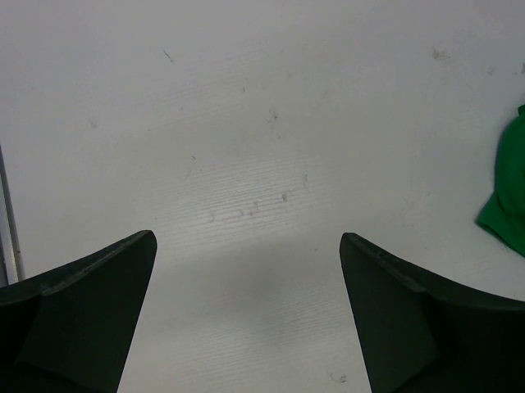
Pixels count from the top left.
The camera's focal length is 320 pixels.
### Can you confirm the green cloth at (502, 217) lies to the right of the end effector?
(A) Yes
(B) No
(A) Yes

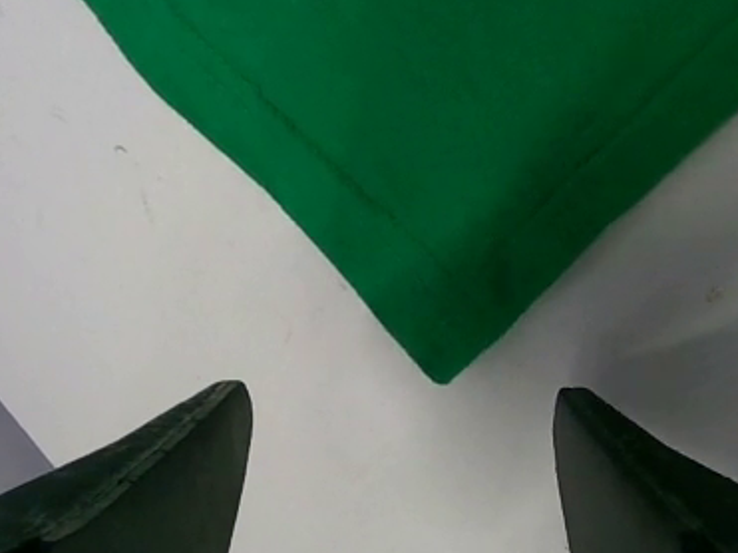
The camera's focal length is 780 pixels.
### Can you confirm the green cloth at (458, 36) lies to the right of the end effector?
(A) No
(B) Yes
(B) Yes

